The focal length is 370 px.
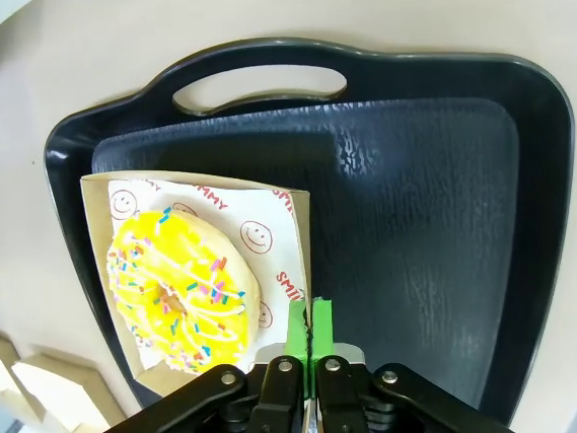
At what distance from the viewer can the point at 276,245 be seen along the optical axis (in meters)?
0.153

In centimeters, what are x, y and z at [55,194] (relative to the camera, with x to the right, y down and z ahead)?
(-14.8, -1.5, 20.1)

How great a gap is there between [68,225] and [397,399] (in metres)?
0.217

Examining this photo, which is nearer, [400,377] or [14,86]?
[400,377]

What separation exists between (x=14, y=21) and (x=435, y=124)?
303mm

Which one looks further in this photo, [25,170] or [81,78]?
[25,170]

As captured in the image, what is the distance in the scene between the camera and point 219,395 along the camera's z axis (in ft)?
0.294

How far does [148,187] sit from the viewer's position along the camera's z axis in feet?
0.537

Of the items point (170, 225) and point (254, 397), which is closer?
point (254, 397)

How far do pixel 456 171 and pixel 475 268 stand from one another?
56 mm

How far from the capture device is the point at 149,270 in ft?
0.527

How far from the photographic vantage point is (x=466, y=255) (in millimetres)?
179

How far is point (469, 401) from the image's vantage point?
216 mm

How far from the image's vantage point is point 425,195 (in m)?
0.174

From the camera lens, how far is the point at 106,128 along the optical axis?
0.635ft

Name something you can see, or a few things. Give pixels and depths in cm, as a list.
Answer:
- loaded cardboard box (281, 200): 14.8 cm

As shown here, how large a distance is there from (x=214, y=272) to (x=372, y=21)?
13.4cm

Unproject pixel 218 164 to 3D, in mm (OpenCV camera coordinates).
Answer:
(-38, -28, 195)
